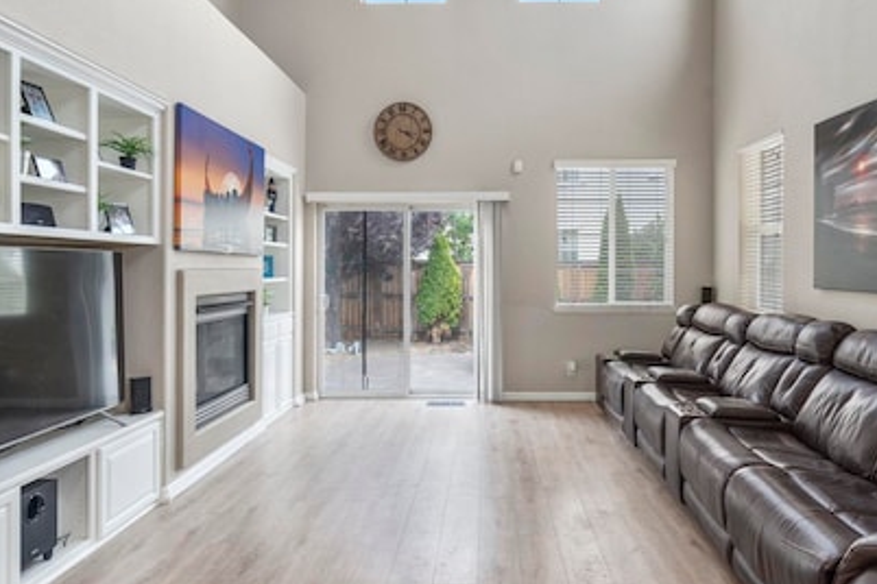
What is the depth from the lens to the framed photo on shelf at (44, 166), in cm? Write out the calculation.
Opposite edges: (21, 161), (65, 172)
Real size across the view ≈ 20.7 cm
Size in the image = √((65 - 21)² + (172 - 161)²) = 45 px
Focal length ≈ 690 px
Depth = focal length · real size / size in the image = 690 · 20.7 / 45 = 317.4 cm
